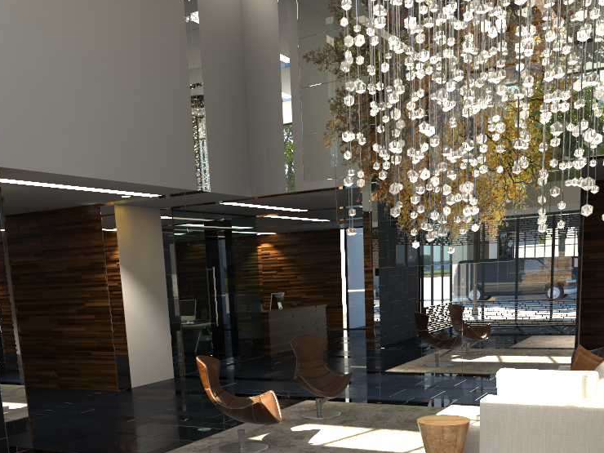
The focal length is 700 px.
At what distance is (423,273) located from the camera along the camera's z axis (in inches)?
385

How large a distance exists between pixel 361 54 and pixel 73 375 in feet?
20.9

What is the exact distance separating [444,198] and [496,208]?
24.6 inches

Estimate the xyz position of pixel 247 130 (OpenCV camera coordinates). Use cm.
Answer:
(-81, -136, 1117)

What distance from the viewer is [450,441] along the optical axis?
4954mm

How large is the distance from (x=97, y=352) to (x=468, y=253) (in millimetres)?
5809

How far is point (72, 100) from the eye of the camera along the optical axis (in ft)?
26.6

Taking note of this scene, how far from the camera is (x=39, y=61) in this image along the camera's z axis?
7.79 m

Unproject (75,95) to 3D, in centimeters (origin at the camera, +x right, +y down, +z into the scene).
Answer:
(-244, -135, 817)

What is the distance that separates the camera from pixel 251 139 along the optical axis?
439 inches

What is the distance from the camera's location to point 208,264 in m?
13.0

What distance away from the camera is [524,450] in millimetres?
4841

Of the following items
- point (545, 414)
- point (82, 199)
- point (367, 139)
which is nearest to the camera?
point (545, 414)

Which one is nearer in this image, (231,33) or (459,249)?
(459,249)

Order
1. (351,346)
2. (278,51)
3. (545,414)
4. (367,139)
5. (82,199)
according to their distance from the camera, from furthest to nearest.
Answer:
(351,346) > (278,51) > (82,199) > (367,139) > (545,414)

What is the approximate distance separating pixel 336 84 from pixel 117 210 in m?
3.88

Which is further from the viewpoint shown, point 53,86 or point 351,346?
point 351,346

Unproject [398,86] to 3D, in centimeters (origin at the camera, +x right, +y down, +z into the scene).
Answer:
(44, -62, 357)

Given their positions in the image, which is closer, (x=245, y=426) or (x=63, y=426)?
(x=245, y=426)

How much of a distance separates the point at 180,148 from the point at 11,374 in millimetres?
3951

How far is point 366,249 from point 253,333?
4.69 m

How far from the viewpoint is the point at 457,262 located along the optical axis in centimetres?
862

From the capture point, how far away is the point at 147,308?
11.4 meters
